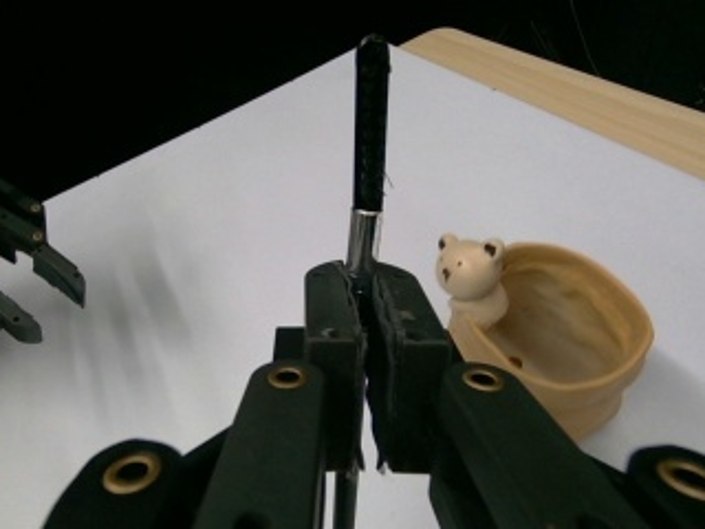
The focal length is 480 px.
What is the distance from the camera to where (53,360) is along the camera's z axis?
0.343m

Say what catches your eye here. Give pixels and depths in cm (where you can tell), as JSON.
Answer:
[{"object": "cup", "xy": [573, 340], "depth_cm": 24.8}, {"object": "stick", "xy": [371, 122]}]

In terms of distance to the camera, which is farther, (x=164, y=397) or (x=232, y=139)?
(x=232, y=139)

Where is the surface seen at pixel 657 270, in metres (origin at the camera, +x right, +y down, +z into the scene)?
(0.182, 0.003, 0.305)

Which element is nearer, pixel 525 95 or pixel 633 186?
pixel 633 186

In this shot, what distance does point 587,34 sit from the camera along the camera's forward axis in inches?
51.38

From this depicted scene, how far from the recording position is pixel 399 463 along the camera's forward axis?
79 millimetres

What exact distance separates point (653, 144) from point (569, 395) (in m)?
0.314

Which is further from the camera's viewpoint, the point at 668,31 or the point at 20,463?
the point at 668,31

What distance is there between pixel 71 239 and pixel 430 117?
1.187 ft

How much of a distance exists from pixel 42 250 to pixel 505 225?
0.306 m

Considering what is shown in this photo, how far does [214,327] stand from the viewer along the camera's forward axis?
33.7cm

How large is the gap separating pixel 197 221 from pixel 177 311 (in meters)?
0.102

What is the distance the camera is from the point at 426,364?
2.97 inches

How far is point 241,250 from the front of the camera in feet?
1.267

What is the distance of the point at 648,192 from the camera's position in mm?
348

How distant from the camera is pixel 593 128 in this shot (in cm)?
43.9

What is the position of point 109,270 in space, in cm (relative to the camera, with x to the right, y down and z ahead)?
(-21.3, 0.5, 40.0)
